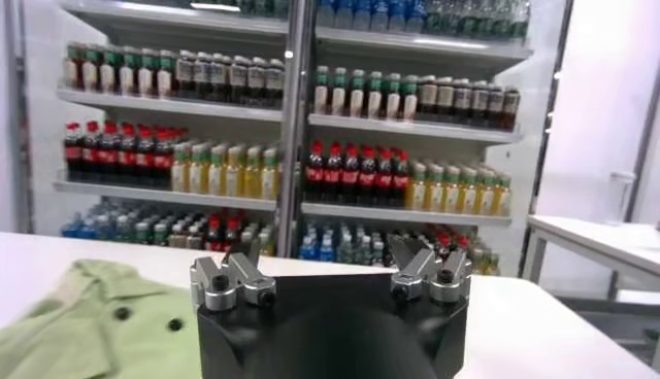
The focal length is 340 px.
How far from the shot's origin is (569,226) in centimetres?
112.8

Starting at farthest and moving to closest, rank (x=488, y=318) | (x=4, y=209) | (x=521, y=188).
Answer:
1. (x=4, y=209)
2. (x=521, y=188)
3. (x=488, y=318)

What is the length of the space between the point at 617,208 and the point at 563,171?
3.070 feet

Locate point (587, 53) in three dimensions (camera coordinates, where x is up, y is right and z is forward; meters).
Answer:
(0.816, 1.470, 1.966)

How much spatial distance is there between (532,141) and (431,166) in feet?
1.331

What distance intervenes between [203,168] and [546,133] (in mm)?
1347

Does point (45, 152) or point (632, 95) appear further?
point (632, 95)

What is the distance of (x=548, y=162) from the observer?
6.717 ft

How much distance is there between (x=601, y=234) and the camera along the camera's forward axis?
1.035 meters

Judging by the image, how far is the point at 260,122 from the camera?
1.659 m

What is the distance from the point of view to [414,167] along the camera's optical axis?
1.430 metres

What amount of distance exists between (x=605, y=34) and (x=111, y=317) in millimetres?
2627

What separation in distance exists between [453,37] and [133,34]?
1.436 metres

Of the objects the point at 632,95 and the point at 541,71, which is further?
the point at 632,95

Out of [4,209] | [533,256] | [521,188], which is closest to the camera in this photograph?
[533,256]

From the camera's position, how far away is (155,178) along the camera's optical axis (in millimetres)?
1405

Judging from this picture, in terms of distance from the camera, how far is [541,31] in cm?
135.6

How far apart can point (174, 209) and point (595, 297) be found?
2670 mm

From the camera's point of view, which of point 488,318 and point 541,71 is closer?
point 488,318

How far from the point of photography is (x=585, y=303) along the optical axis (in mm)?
2250

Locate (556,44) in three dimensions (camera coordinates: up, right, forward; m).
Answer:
(0.559, 0.835, 1.271)

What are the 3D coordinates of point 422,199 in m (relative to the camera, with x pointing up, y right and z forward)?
(-0.023, 0.366, 1.417)

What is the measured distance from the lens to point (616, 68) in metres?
1.988
